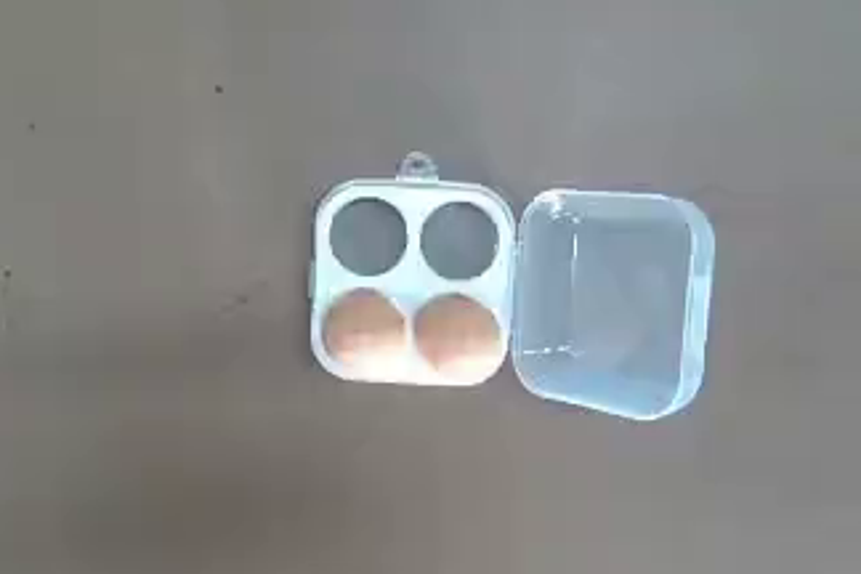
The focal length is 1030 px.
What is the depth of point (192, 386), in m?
0.576
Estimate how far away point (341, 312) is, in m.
0.529
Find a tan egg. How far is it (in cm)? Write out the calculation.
Location: (455, 333)
Opposite edges: (428, 306), (494, 371)
Size in pixels = √((494 − 428)² + (371 − 306)²) = 93 px
Physical size ≈ 4.8 cm
Depth = focal length × physical size / size in pixels = 1030 × 4.8 / 93 = 53.2 cm
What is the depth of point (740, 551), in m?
0.574
